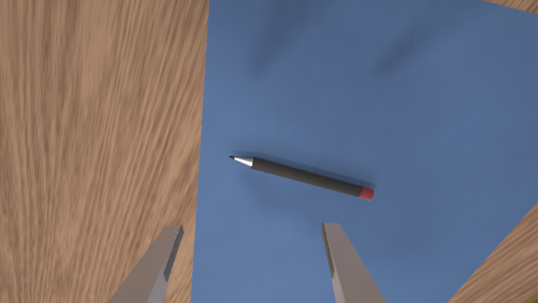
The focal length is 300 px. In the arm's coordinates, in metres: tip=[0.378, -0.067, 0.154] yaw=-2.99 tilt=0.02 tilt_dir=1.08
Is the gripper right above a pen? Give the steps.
Pen: pixel (306, 176)
Going straight down, the gripper lands at: (259, 141)
Offset right in the image ≈ 0.037 m
Offset up in the image ≈ -0.027 m
Image right, in the arm's axes = (cos(yaw), sin(yaw)) = (cos(-2.99), sin(-2.99)) = (-0.989, -0.151)
Image up, in the arm's axes = (-sin(yaw), cos(yaw)) = (0.151, -0.989)
Move = offset right × image right + offset up × image up = 0.037 × (-0.989, -0.151) + (-0.027) × (0.151, -0.989) = (-0.041, 0.021) m
Goal = tip + move = (0.378, -0.067) + (-0.041, 0.021) = (0.337, -0.046) m
Distance to move = √((-0.041)² + 0.021²) = 0.046 m
Lined up (within 0.02 m)? 0.046 ≥ 0.02, so no
